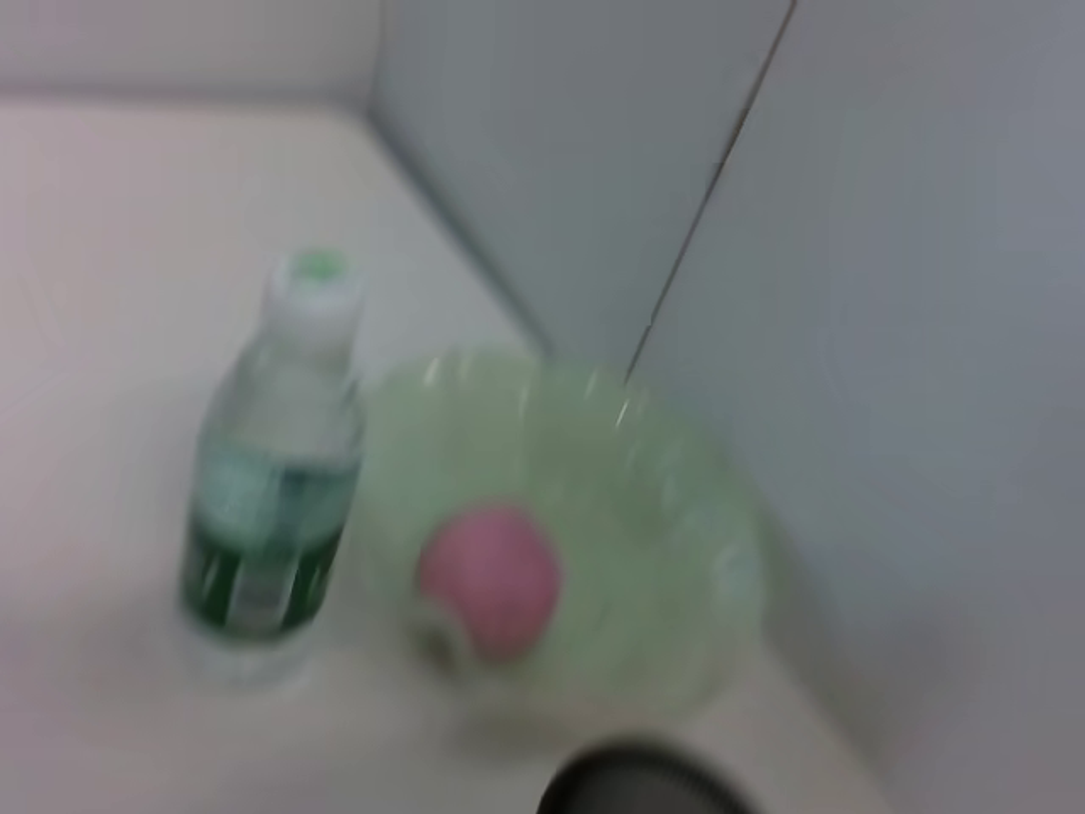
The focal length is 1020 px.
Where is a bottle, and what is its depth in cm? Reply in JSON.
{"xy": [280, 436], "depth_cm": 36.3}
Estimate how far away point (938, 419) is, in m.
0.436
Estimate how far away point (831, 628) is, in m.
0.507
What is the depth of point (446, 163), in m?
0.778
